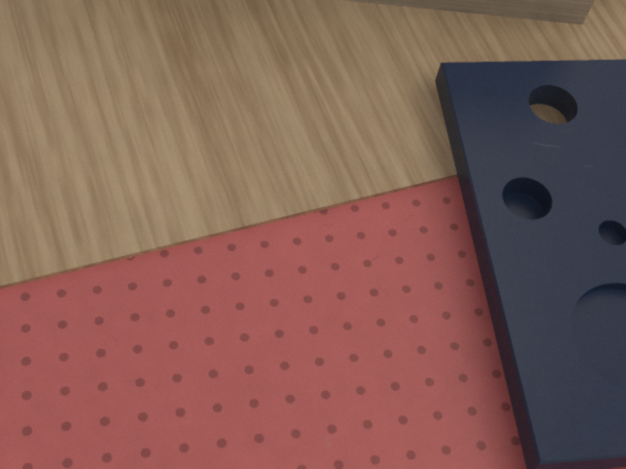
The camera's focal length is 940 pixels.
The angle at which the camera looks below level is 58°.
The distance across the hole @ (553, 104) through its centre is 1.4 cm.
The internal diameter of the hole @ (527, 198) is 1.4 cm.
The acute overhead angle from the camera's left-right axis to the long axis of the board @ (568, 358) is 83°.
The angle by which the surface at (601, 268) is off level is 0°.
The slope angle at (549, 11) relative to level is 90°.
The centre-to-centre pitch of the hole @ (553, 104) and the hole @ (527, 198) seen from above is 3.5 cm.
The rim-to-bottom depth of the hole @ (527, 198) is 0.7 cm.
